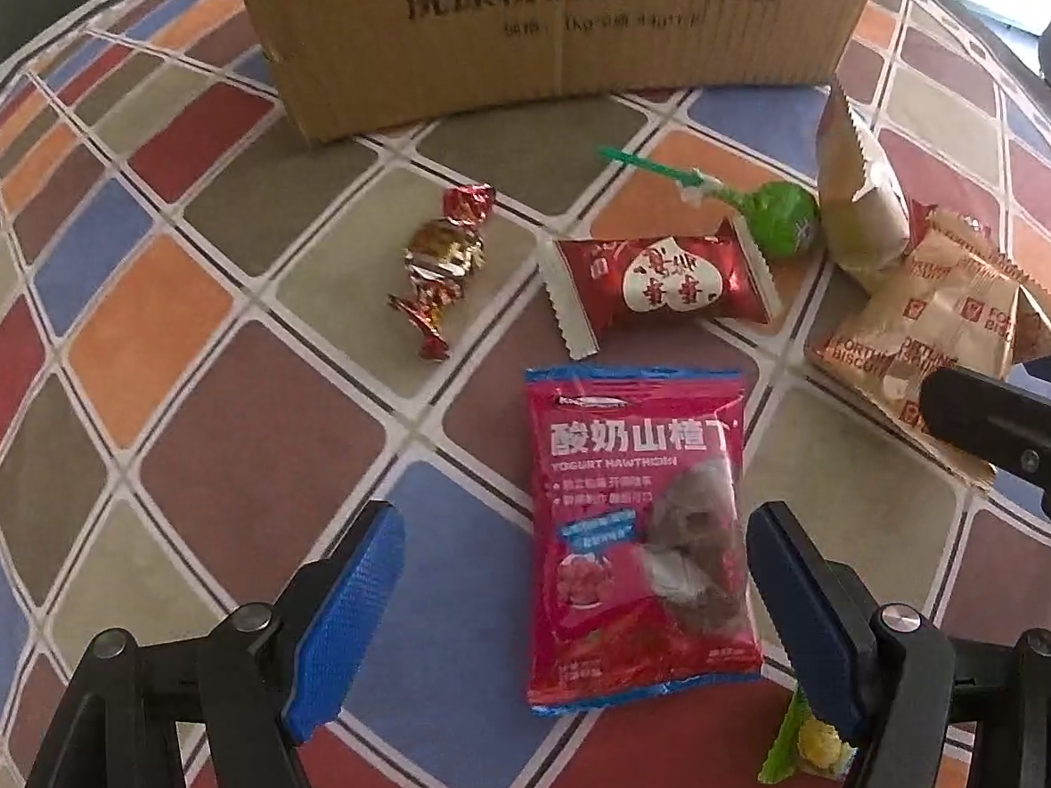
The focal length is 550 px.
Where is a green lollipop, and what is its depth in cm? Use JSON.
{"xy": [787, 215], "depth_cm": 14.8}
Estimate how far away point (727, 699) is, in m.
0.112
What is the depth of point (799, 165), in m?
0.188
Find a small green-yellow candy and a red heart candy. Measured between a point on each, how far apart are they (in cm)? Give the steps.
Small green-yellow candy: pixel (805, 740), depth ≈ 9.5 cm
Red heart candy: pixel (663, 286), depth ≈ 13.9 cm
Offset across the image ≈ 11.0 cm
Depth offset = 13.9 - 9.5 = 4.4 cm
Total distance = sqrt(offset across the image^2 + depth offset^2) = sqrt(11.0^2 + 4.4^2) = 11.8 cm
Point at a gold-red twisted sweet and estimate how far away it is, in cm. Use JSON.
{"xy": [440, 268], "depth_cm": 14.3}
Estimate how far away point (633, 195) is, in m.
0.177
